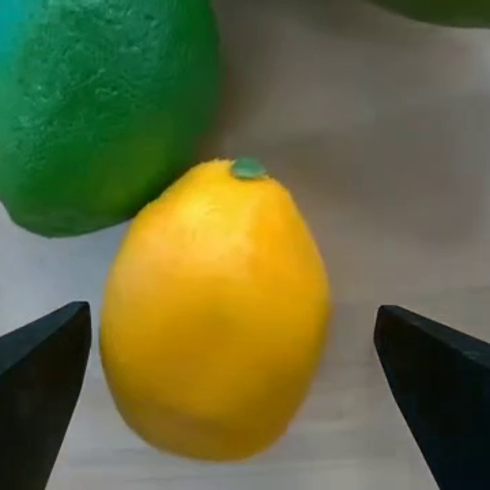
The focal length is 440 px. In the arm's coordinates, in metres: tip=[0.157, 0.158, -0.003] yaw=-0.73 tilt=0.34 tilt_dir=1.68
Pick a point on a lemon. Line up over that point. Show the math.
Lemon: at (214, 311)
Spot straight below the gripper: (243, 325)
Offset right in the picture ≈ 0.001 m
Offset up in the picture ≈ 0.013 m
Picture right, in the arm's axes = (cos(yaw), sin(yaw)) = (cos(-0.73), sin(-0.73)) = (0.745, -0.667)
Picture up, in the arm's axes = (-sin(yaw), cos(yaw)) = (0.667, 0.745)
Move = offset right × picture right + offset up × picture up = 0.001 × (0.745, -0.667) + 0.013 × (0.667, 0.745) = (0.009, 0.009) m
Target = tip + move = (0.157, 0.158) + (0.009, 0.009) = (0.166, 0.167) m
Distance to move = √(0.009² + 0.009²) = 0.013 m
Lined up before moving (within 0.02 m)? 0.013 < 0.02, so yes
